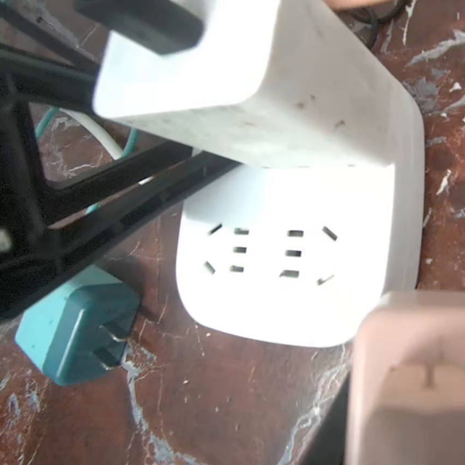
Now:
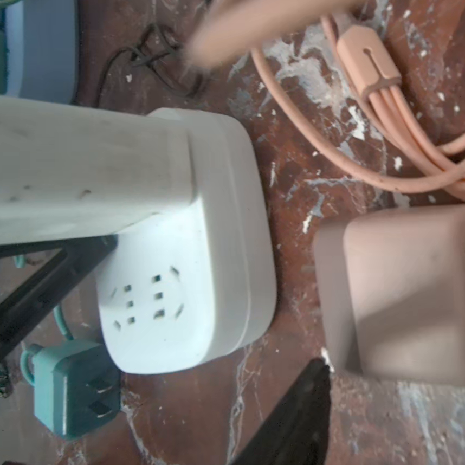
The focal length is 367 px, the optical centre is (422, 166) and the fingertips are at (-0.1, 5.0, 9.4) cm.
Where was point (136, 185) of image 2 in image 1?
[368, 132]
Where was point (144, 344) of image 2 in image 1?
[249, 303]
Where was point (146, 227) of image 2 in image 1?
[306, 174]
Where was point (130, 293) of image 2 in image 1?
[244, 238]
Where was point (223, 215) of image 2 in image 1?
[401, 198]
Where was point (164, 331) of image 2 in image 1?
[290, 296]
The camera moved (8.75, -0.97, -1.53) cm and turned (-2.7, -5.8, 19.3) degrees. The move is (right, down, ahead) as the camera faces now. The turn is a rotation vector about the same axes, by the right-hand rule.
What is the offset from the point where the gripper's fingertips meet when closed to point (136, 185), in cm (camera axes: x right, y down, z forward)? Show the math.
In image 1: (368, 132)
Lens distortion: small
Without the rotation = (368, 132) rotated by (2.7, 5.8, -19.3) degrees = (394, 129)
Shift in x = 394 - 136 = 258 px
Pixels from centre = 394 - 422 = -28 px
Depth = (focal length * move right - pixels from centre * move ahead) / shift = (367 * 8.75 - (-28) * (-1.53)) / 258 = (3211.25 - 42.84) / 258 = 3168.41 / 258 = 12.3 cm
Right of the camera = (x - centre x) * depth / focal length = (136 - 422) * 12.3 / 367 = -9.6 cm
Down from the camera = (y - centre y) * depth / focal length = (185 - 166) * 12.3 / 367 = 0.6 cm
Offset = (right, down, depth) - fingertips = (-9.6, 0.6, 12.3) - (-0.1, 5.0, 9.4) = (-9.5, -4.4, 2.9) cm
Would closing now pinch that exact spot? no
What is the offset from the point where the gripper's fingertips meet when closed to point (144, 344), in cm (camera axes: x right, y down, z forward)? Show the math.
In image 1: (249, 303)
Lens distortion: small
Without the rotation = (249, 303) rotated by (2.7, 5.8, -19.3) degrees = (343, 320)
Shift in x = 343 - 144 = 199 px
Pixels from centre = 343 - 422 = -79 px
Depth = (focal length * move right - pixels from centre * move ahead) / shift = (367 * 8.75 - (-79) * (-1.53)) / 199 = (3211.25 - 120.87) / 199 = 3090.38 / 199 = 15.5 cm
Right of the camera ≈ -11.8 cm
Down from the camera ≈ 7.1 cm
Offset = (right, down, depth) - fingertips = (-11.8, 7.1, 15.5) - (-0.1, 5.0, 9.4) = (-11.7, 2.1, 6.1) cm
Would closing now pinch that exact spot? no
